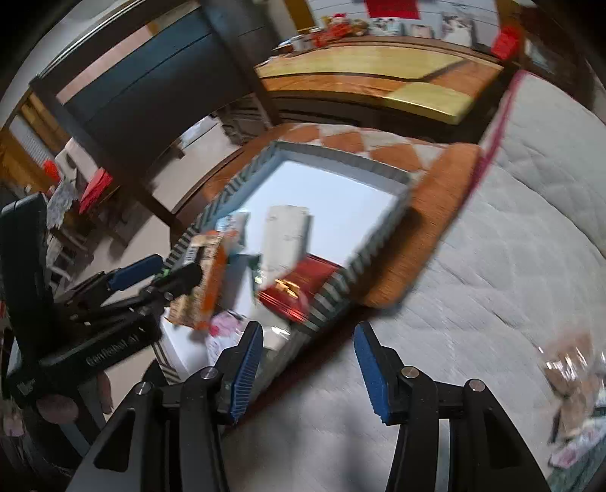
Of point (402, 271) and point (204, 377), which is a longer way from the camera? point (402, 271)
Of point (330, 399) and point (205, 250), which is a longer way from the camera? point (205, 250)
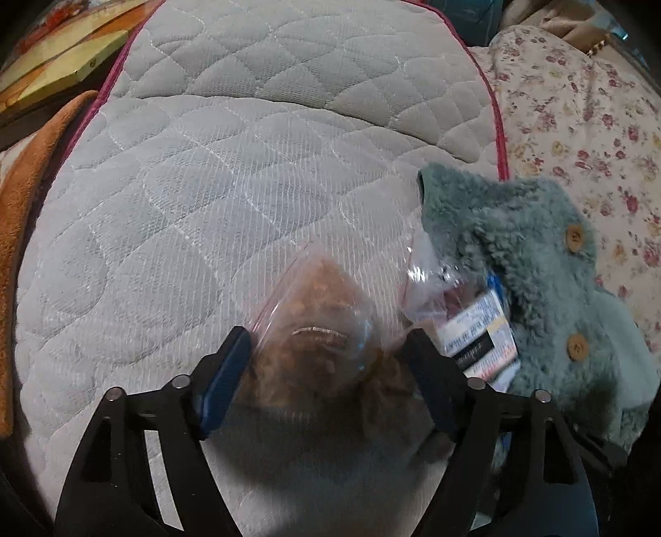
Of point (429, 298) and point (400, 76), which is a longer way from the camera? point (400, 76)
Of point (284, 387) and point (280, 108), which is a longer way from the camera? point (280, 108)
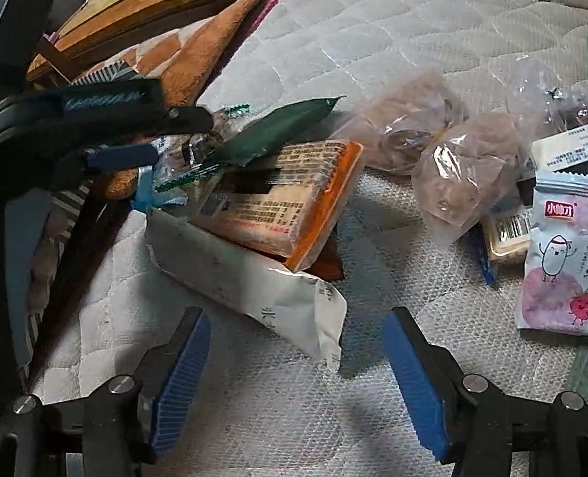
Of point (63, 33) and point (546, 42), which is a longer way from the camera? point (63, 33)
Of point (440, 365) and point (327, 41), which is a longer way from the camera? point (327, 41)
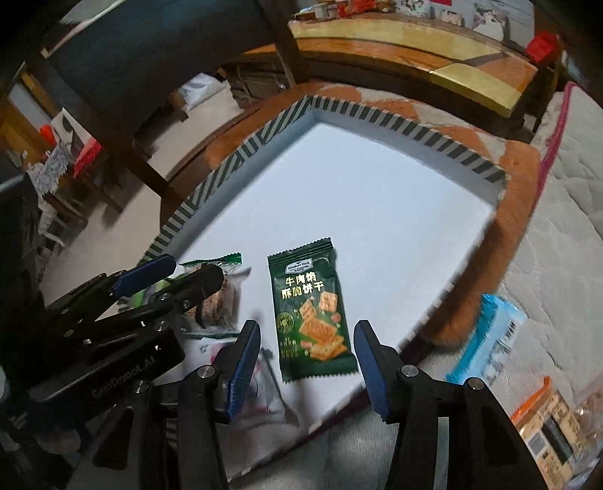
Of point (153, 222) and point (322, 325), which is a longer way from the camera? point (153, 222)
Of point (297, 110) and point (138, 173), which is a longer way from the camera? point (138, 173)
